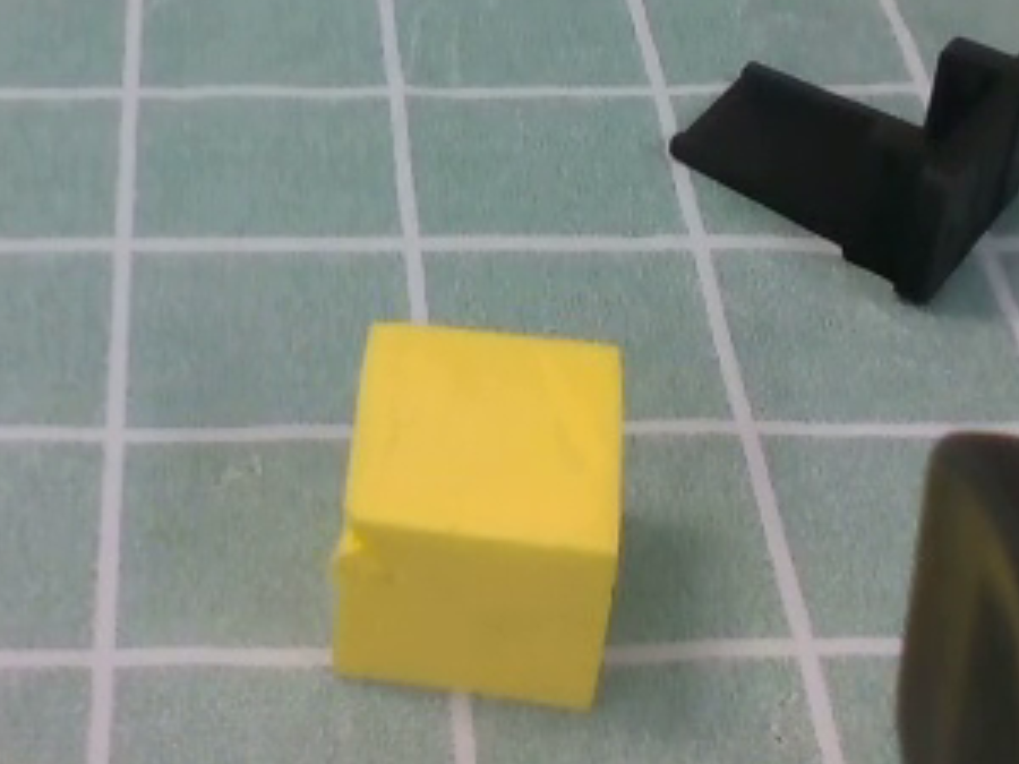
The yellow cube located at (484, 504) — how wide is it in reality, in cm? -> about 3.5 cm
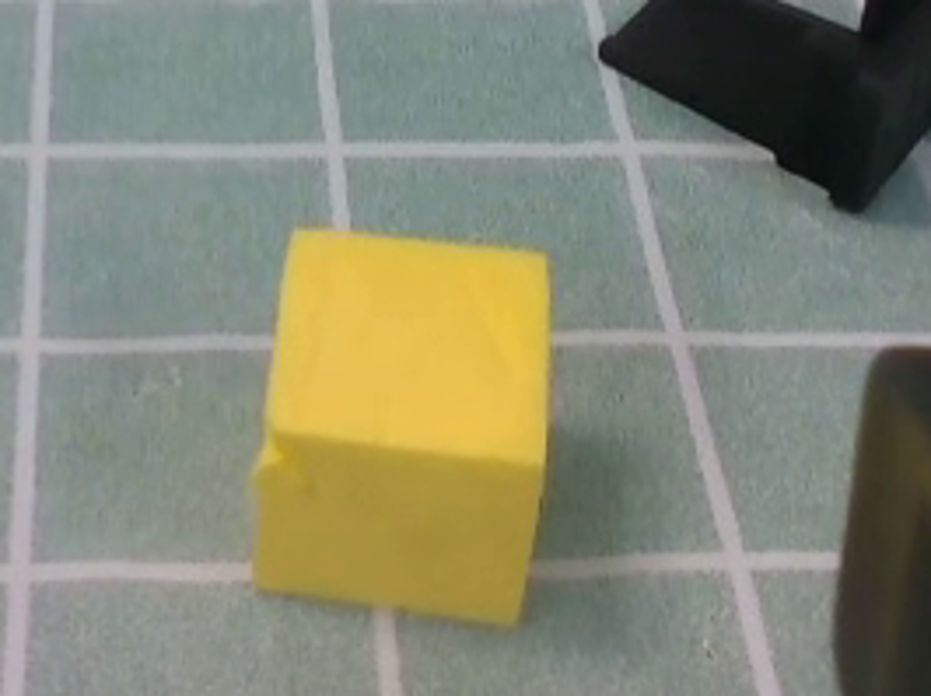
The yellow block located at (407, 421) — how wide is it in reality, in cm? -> about 3.4 cm
